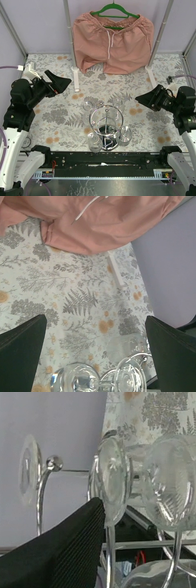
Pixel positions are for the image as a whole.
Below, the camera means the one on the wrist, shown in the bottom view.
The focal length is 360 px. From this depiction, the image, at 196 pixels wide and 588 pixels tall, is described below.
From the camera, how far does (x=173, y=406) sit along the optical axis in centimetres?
59.3

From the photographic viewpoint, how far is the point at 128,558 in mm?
528

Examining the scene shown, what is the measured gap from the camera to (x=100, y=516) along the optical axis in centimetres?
13.4

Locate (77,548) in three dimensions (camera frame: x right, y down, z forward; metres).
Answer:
(-0.005, 0.015, 0.100)

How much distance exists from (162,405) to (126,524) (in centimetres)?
22.2

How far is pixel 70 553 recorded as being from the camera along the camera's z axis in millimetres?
93

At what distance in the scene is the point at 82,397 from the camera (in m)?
0.89

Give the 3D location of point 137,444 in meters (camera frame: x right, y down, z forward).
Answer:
(0.080, -0.092, 0.716)

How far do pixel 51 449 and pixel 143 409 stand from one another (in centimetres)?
29.7

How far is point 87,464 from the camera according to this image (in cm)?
94.6

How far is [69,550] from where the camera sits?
93mm

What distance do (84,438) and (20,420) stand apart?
161mm

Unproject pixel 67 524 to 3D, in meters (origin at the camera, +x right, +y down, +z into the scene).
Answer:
(-0.008, 0.010, 0.109)

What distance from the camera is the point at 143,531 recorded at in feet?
1.79

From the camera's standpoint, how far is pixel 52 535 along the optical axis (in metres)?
0.10
